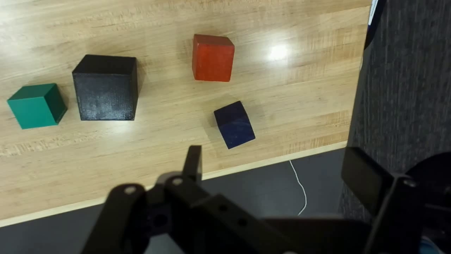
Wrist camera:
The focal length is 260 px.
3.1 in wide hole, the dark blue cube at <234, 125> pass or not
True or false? True.
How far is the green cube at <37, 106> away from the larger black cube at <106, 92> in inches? The distance is about 4.0 in.
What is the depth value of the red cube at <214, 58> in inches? The camera is 13.3 in from the red cube at <214, 58>.
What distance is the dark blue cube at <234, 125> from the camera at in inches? It's roughly 16.1 in from the lens.
